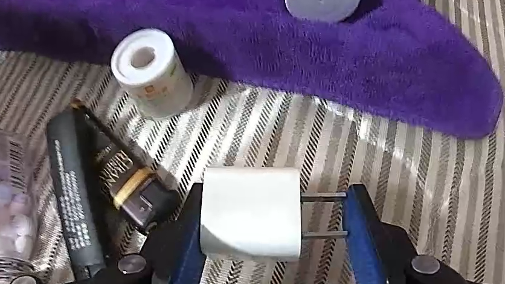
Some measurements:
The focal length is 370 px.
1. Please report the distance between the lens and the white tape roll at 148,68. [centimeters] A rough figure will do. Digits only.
14
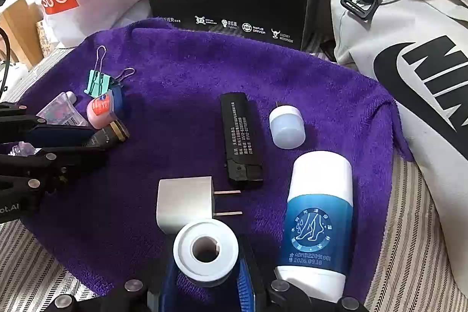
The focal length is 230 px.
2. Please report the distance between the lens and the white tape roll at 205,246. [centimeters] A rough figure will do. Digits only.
11
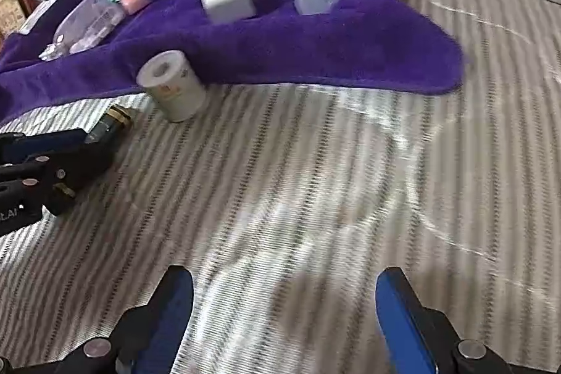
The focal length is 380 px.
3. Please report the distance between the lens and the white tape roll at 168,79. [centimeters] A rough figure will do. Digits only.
19
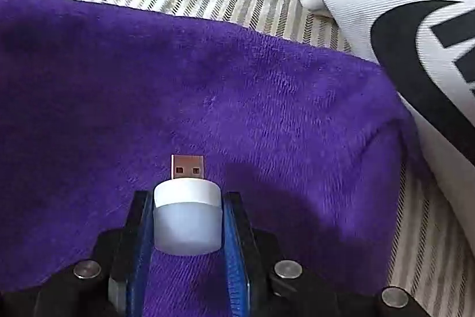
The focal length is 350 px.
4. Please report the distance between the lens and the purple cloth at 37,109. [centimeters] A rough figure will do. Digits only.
17
